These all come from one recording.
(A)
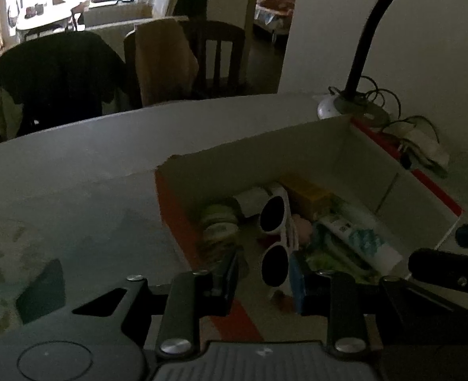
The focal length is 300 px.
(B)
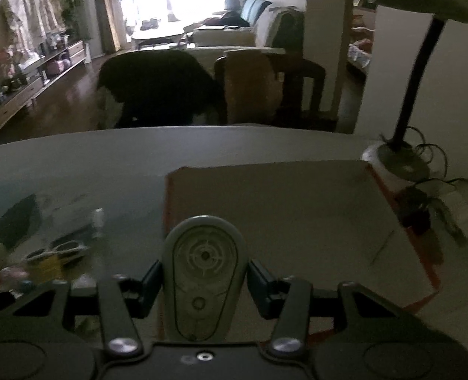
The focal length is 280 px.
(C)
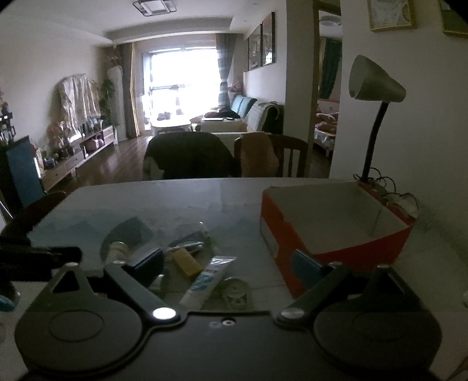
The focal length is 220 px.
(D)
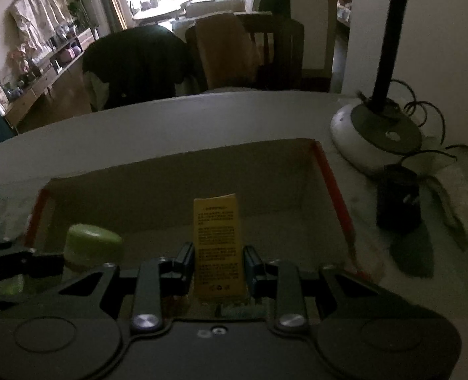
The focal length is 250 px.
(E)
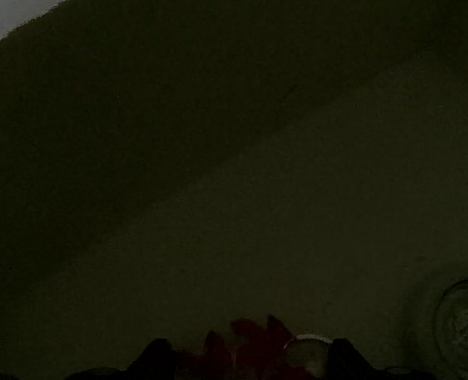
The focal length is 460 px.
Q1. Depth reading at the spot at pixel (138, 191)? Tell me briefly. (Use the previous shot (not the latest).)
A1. The spot at pixel (138, 191) sits 0.241 metres from the camera.

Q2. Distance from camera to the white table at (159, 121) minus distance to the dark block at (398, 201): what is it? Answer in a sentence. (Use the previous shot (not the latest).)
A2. The extra depth of the white table at (159, 121) over the dark block at (398, 201) is 0.192 metres.

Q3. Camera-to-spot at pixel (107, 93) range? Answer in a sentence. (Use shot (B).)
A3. The estimated depth of the spot at pixel (107, 93) from the camera is 1.113 metres.

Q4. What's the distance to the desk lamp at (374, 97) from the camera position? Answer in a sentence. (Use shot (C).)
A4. Relative to the camera, the desk lamp at (374, 97) sits at a depth of 0.428 metres.

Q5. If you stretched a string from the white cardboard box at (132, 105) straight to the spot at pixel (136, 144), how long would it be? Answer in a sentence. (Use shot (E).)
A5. The segment joining the white cardboard box at (132, 105) and the spot at pixel (136, 144) has a length of 0.017 metres.

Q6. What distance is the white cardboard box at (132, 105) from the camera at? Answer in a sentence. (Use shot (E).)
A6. The distance between the camera and the white cardboard box at (132, 105) comes out to 0.125 metres.

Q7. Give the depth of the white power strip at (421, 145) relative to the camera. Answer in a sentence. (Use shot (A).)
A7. From where the picture was taken, the white power strip at (421, 145) is about 0.514 metres away.

